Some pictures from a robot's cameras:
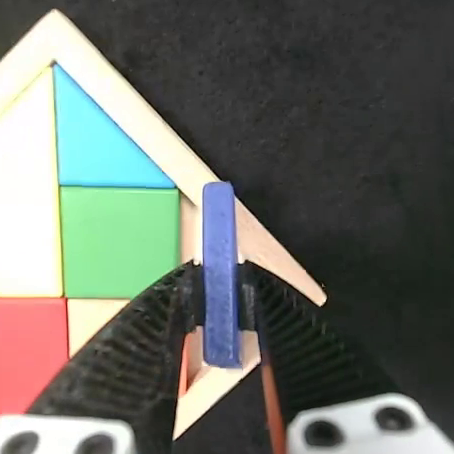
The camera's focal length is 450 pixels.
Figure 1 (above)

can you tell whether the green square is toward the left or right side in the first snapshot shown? Left.
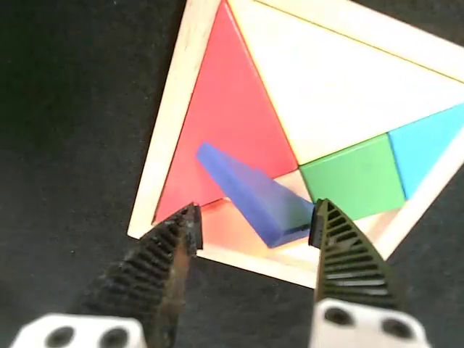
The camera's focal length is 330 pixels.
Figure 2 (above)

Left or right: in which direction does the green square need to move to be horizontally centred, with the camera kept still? Left.
